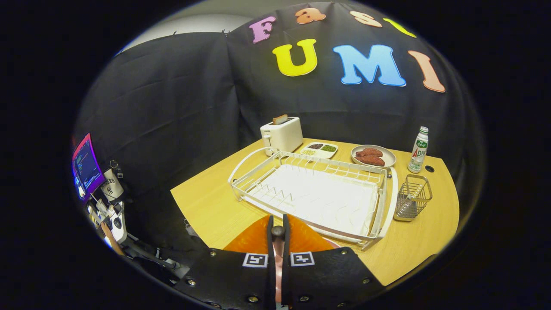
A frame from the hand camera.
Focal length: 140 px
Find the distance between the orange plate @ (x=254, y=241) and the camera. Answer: 0.089m.
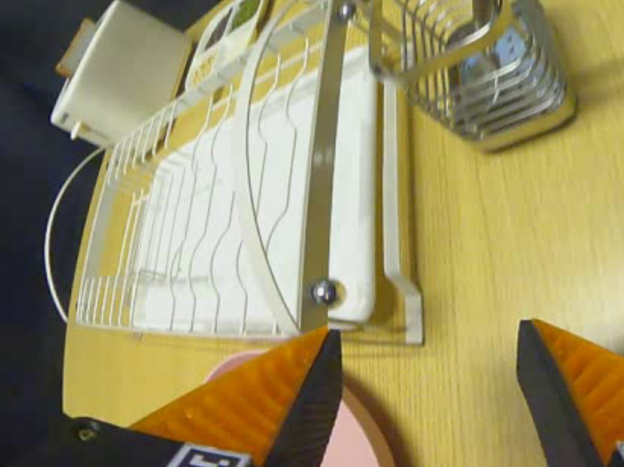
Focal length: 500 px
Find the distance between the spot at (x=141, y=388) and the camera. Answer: 0.495m.
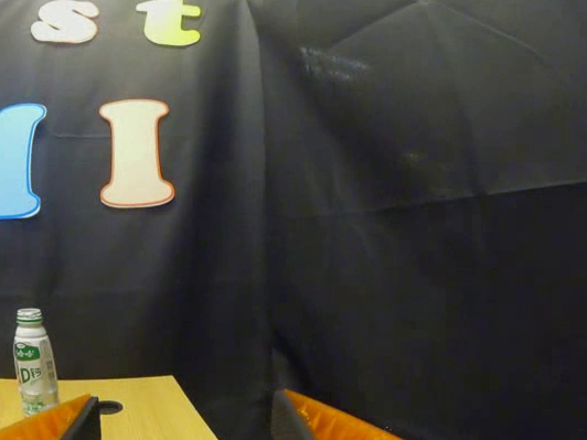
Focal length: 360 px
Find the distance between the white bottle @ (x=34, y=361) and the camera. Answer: 0.352m.
